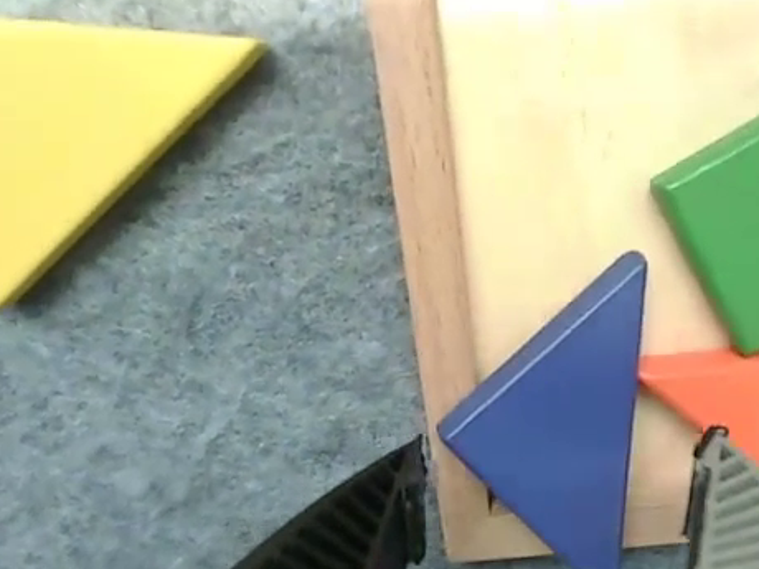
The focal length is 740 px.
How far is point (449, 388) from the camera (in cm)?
13.6
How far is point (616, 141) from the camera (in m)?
0.125
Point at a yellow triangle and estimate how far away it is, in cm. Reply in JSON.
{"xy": [55, 116], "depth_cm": 11.8}
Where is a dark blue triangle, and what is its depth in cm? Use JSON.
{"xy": [565, 421], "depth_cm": 13.0}
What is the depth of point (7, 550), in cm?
15.8
